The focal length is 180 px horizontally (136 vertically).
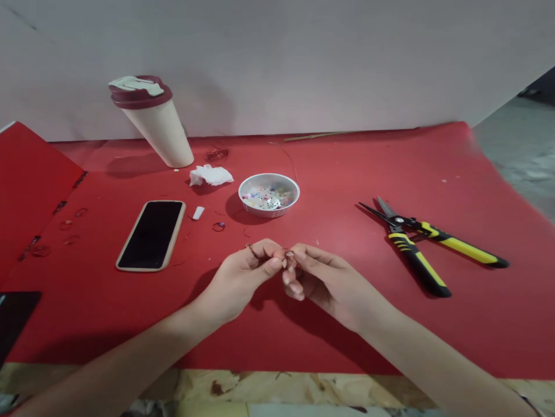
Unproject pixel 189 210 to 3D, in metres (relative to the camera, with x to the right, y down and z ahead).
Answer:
(-0.165, 0.004, 0.322)

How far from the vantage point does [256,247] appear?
21.2 centimetres

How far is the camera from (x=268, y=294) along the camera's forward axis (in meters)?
0.26

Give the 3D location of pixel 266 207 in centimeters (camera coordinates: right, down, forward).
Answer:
(-2.2, -0.4, 33.8)

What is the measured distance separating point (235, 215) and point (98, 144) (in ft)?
1.52

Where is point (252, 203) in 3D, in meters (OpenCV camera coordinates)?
(-0.048, -0.013, 0.338)

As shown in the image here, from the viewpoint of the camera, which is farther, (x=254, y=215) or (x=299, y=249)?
(x=254, y=215)

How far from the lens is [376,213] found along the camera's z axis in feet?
1.16

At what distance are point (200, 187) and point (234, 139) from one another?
22.1 cm

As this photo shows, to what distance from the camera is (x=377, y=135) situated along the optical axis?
19.91 inches

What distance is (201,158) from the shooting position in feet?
1.35

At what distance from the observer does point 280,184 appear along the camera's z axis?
36.7cm

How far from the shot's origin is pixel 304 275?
0.22 metres

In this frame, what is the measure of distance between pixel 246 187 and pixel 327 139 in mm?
286

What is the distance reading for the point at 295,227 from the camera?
32.5cm

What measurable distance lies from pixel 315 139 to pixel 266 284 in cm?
45.0

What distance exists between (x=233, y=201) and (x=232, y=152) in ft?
0.62

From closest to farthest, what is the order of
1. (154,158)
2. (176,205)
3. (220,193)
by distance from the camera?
(176,205) → (220,193) → (154,158)

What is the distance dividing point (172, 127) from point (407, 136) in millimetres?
534

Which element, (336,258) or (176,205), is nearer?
(336,258)

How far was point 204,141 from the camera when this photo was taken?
0.46 metres

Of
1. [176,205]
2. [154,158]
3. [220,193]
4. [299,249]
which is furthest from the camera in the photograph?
[154,158]
